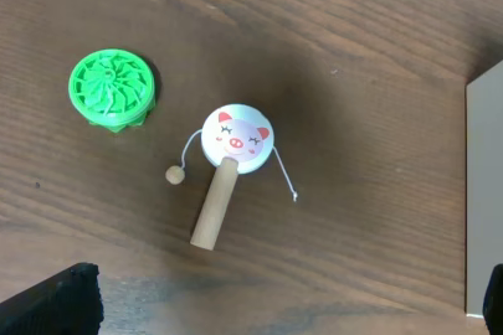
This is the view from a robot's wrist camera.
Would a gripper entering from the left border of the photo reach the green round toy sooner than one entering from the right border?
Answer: yes
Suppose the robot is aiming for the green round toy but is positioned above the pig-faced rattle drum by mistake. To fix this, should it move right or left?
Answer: left
